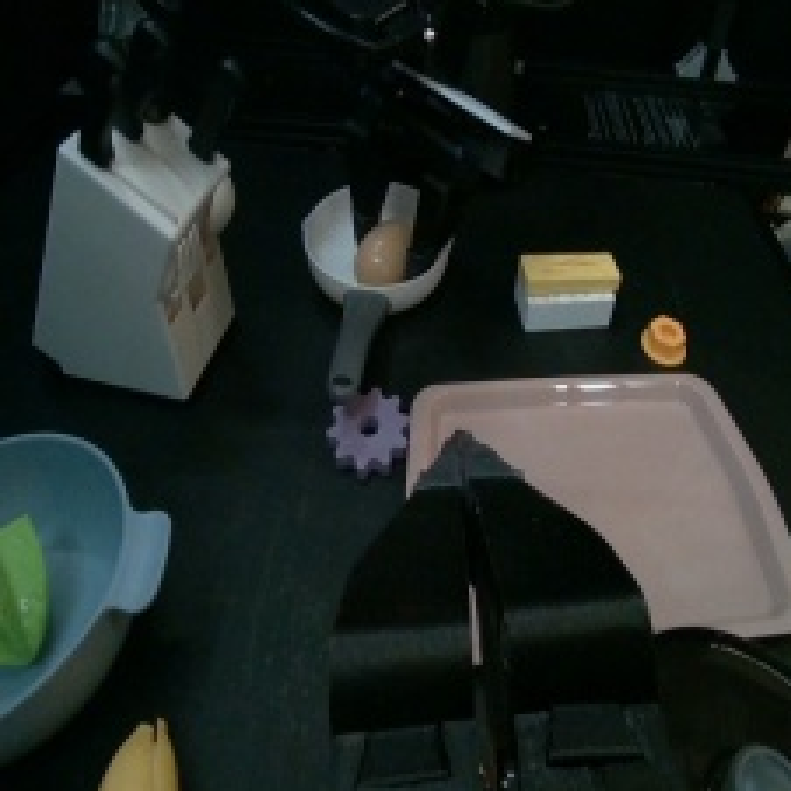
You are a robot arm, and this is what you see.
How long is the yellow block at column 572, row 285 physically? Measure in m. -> It comes to about 0.075 meters.
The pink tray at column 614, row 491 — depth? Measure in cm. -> I'd say 33.3 centimeters.
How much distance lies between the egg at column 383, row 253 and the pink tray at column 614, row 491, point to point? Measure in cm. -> ~19.5 centimeters
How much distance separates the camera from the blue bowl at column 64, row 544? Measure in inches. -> 11.2 inches from the camera.
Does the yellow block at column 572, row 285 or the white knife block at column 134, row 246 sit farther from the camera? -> The yellow block, it's more distant.
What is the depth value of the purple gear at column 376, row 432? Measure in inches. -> About 13.8 inches from the camera.
